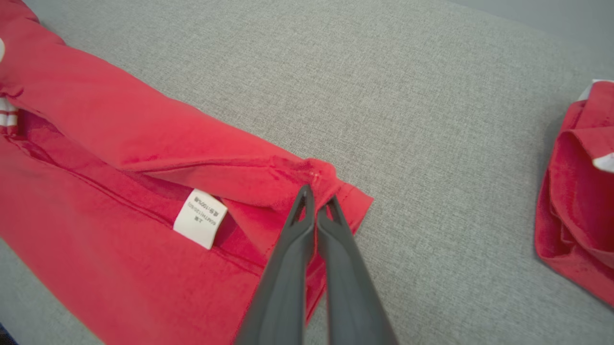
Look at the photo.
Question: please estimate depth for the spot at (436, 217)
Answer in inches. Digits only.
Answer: 5.6

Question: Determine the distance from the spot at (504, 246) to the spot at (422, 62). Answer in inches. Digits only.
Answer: 5.7

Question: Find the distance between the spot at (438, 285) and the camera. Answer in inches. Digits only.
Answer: 5.0

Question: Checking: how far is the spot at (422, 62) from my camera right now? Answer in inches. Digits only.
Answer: 7.6

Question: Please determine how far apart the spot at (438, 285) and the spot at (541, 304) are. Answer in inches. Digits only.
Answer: 2.2

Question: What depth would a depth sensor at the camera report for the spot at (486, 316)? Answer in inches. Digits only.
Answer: 4.8

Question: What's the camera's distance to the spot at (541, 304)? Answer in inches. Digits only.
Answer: 4.8

